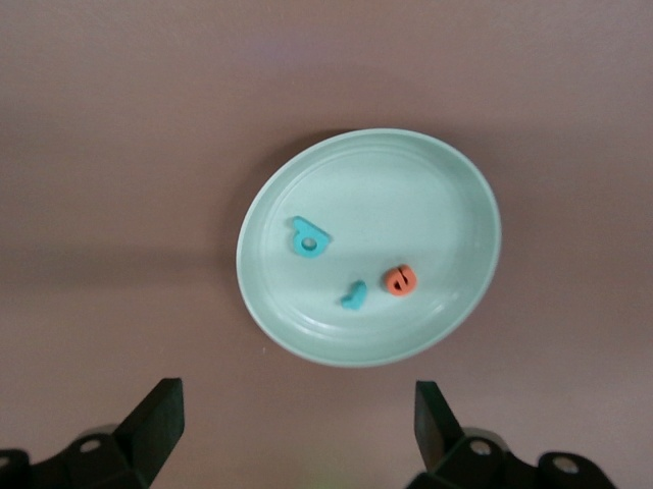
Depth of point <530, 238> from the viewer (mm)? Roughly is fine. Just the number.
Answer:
332
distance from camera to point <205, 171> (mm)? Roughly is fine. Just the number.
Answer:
278
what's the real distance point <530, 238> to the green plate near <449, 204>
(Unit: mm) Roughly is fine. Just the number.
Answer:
87
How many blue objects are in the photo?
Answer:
Two.
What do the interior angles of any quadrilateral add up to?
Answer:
The interior angles of any quadrilateral add up to 360 degrees.
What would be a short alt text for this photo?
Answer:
Small colourful pieces on a pale green plate
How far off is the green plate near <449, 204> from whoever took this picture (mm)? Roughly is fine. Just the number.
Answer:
303
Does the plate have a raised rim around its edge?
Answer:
Yes, it does.
